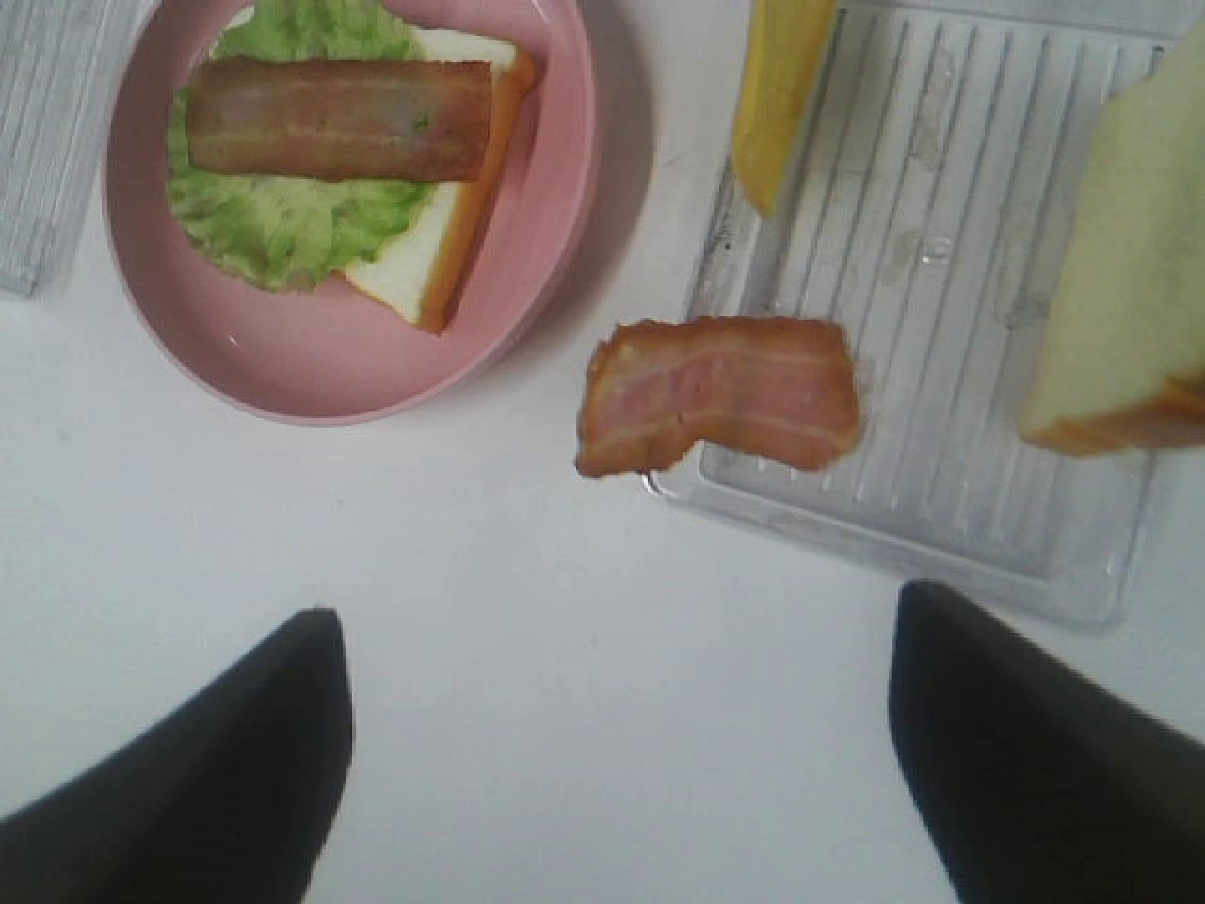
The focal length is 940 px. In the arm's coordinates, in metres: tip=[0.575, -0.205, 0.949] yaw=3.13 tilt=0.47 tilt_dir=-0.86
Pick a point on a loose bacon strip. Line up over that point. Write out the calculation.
Loose bacon strip: at (716, 392)
Spot straight below the gripper: (785, 503)
Gap right in the image ≈ -0.021 m
Gap up in the image ≈ 0.038 m
Image right, in the arm's axes = (cos(yaw), sin(yaw)) = (cos(3.13), sin(3.13)) = (-1.000, 0.012)
Image up, in the arm's axes = (-sin(yaw), cos(yaw)) = (-0.012, -1.000)
Move = gap right × image right + gap up × image up = -0.021 × (-1.000, 0.012) + 0.038 × (-0.012, -1.000) = (0.021, -0.038) m
Goal = tip + move = (0.575, -0.205) + (0.021, -0.038) = (0.596, -0.243) m
Distance to move = √(0.021² + (-0.038)²) = 0.043 m
Lined up already (within 0.02 m)? 0.043 ≥ 0.02, so no
